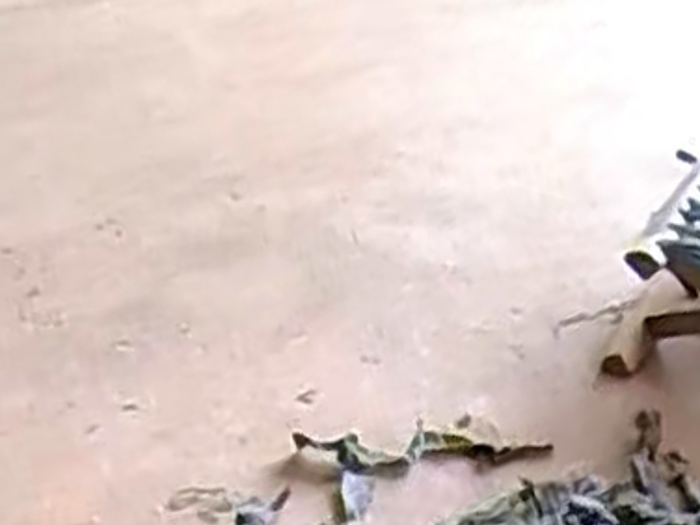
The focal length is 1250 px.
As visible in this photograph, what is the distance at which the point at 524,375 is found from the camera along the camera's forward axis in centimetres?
111.3

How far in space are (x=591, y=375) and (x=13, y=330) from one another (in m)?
0.528

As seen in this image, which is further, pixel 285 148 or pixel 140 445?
pixel 285 148

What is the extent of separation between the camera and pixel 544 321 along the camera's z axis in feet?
3.819

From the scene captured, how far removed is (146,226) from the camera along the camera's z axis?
1.293 m

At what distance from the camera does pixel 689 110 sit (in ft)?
5.195

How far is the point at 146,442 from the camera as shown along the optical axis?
3.391 feet

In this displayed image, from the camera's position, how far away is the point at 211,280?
1.223 m

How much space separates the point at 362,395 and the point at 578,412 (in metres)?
0.187

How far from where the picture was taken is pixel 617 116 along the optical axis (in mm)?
1546

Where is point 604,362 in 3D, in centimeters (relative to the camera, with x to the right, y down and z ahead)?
(22.5, 8.8, 109.3)

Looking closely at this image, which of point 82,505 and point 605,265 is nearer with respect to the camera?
point 82,505

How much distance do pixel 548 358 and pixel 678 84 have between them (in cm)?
66.5

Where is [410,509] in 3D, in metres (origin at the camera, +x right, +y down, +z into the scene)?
(0.046, 0.187, 0.940)

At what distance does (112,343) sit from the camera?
114.1cm

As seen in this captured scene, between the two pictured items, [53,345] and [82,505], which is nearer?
[82,505]

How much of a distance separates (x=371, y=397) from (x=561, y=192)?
0.399 metres

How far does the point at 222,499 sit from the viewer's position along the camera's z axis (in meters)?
0.959

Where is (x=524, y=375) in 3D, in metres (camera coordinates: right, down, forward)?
(0.156, 0.101, 1.113)

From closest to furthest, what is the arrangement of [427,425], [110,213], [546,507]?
1. [546,507]
2. [427,425]
3. [110,213]

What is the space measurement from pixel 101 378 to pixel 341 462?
0.827 feet

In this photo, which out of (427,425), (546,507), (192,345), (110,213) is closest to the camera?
(546,507)

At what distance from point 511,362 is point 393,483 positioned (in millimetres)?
202
